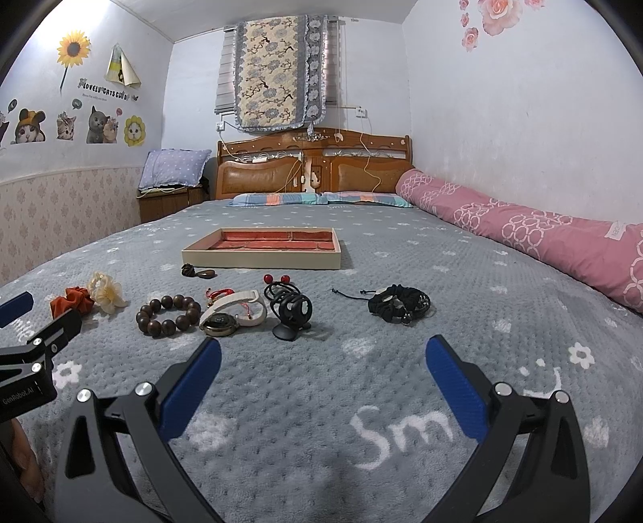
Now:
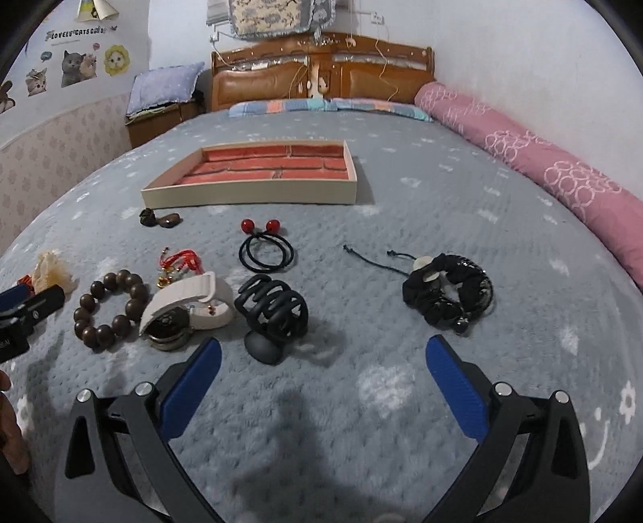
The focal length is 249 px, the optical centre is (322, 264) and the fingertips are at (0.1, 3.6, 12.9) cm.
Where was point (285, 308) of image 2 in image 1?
[300, 302]
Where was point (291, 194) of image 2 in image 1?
[295, 263]
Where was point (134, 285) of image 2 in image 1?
[191, 302]
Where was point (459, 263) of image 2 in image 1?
[405, 288]
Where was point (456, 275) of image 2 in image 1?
[403, 295]
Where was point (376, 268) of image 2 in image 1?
[353, 299]
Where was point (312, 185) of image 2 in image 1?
[309, 255]
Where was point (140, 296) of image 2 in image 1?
[197, 308]
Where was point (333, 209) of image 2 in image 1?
[325, 272]
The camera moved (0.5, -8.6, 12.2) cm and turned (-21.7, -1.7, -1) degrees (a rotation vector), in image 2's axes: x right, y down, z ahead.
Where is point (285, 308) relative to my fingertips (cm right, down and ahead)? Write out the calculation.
Same point in image 1: (300, 302)
Lens distortion: small
With the camera's turn undone = (300, 302) rotated by (21.7, 1.7, 1) degrees = (307, 206)
Shift in y = 206 - 308 = -102 px
Pixels from centre = 206 - 264 = -58 px
Depth = (focal length · move down - pixels from centre · move ahead) / shift = (249 · (-8.6) - (-58) · 12.2) / (-102) = (-2141.4 - (-707.6)) / (-102) = -1433.8 / (-102) = 14.1 cm
Right of the camera = (x - centre x) · depth / focal length = (285 - 322) · 14.1 / 249 = -2.1 cm
Down from the camera = (y - centre y) · depth / focal length = (308 - 264) · 14.1 / 249 = 2.5 cm
From the fingertips = (right, down, depth) - fingertips = (-2.1, 2.5, 14.1) - (0.1, 3.6, 12.9) = (-2.2, -1.1, 1.2) cm
If I closed now, would that point be between the fingertips? maybe
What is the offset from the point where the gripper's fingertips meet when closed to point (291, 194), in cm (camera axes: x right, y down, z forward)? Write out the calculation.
Same point in image 1: (295, 263)
Lens distortion: too large to triangulate
Estimated depth ≈ 31.1 cm
Right of the camera ≈ -4.0 cm
Down from the camera ≈ -8.9 cm
From the fingertips = (right, down, depth) - fingertips = (-4.0, -8.9, 31.1) - (0.1, 3.6, 12.9) = (-4.1, -12.5, 18.2) cm
If I closed now, would that point be between the fingertips? no
